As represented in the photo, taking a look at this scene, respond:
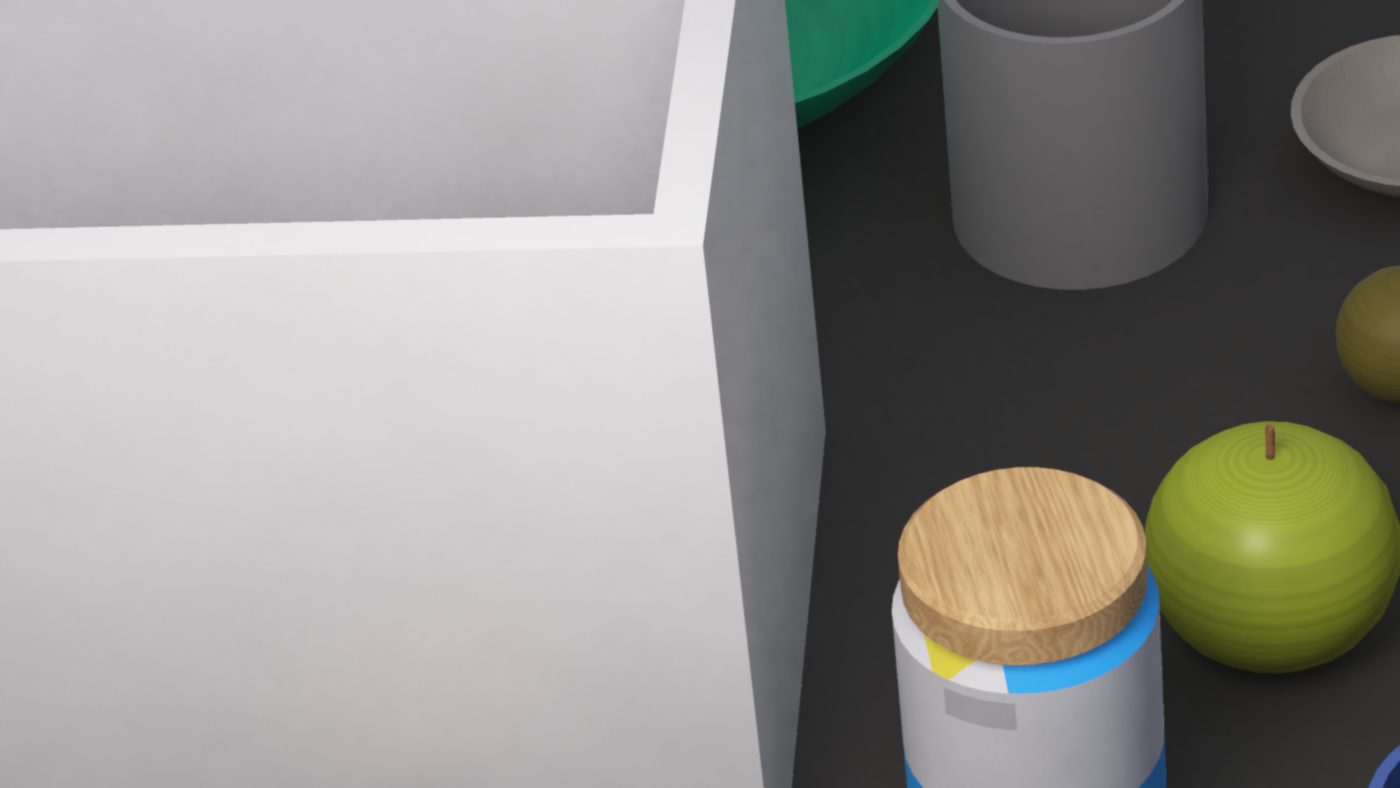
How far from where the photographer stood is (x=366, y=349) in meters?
1.118

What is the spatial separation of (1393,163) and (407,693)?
1.359ft

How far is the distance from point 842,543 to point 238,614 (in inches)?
8.98

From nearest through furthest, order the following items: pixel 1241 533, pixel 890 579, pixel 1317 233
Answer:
pixel 1241 533
pixel 890 579
pixel 1317 233

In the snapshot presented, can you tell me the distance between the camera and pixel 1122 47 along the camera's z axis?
137.1 cm

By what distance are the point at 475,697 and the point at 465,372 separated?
4.11 inches

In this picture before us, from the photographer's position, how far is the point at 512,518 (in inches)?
45.19

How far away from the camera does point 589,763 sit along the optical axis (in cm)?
119.8

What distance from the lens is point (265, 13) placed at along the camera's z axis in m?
1.290

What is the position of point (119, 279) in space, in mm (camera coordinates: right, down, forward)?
(-136, -27, 1111)

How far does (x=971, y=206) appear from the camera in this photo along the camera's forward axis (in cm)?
142.7

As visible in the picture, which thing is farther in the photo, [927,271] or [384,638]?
[927,271]

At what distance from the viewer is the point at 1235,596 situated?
1248 millimetres

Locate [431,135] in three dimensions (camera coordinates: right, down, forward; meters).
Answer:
(-0.074, -0.071, 1.311)

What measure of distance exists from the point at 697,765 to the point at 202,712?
125mm

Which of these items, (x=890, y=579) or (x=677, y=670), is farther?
(x=890, y=579)

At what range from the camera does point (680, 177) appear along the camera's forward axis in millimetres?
1112
